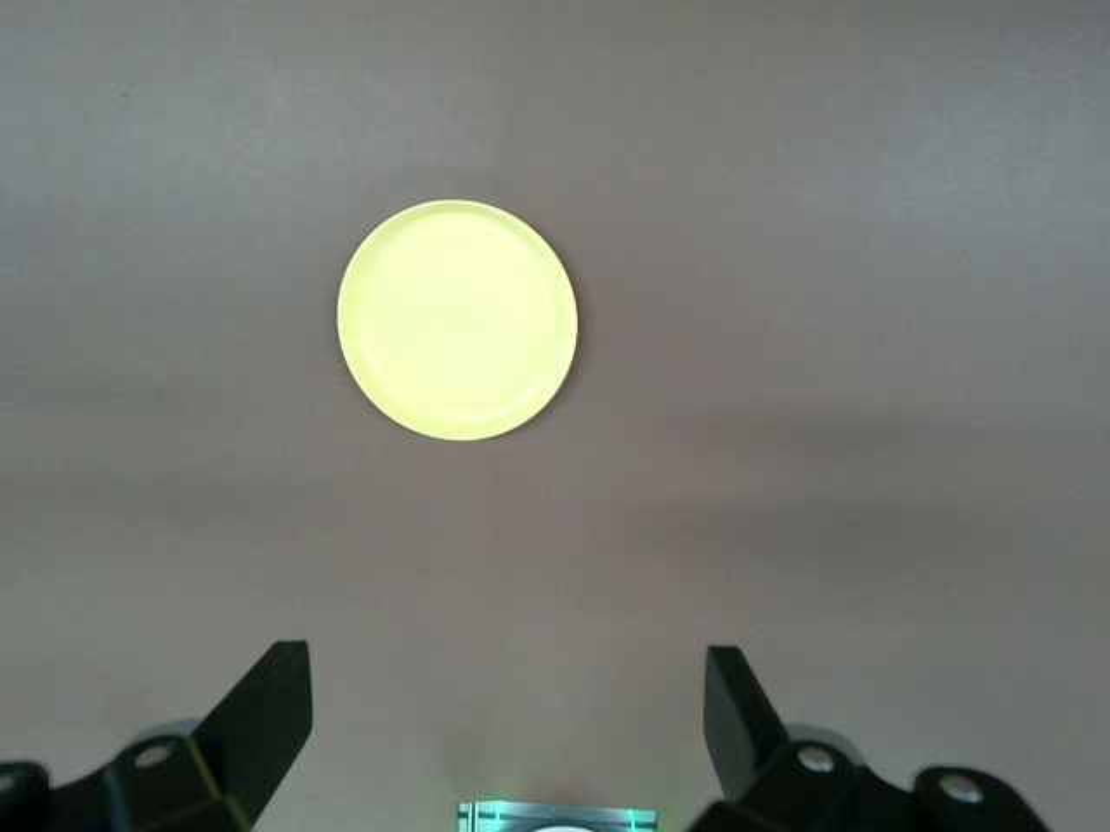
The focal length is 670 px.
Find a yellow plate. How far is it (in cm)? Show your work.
Location: (457, 299)
Endpoints: (457, 201), (457, 439)
Size in the image = 439 − 201 = 238 px
True size ≈ 18.5 cm
Distance from the camera = focal length × true size / size in the image = 670 × 18.5 / 238 = 52.1 cm
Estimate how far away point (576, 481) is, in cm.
56.5
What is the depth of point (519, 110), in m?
0.500
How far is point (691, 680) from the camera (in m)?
0.605
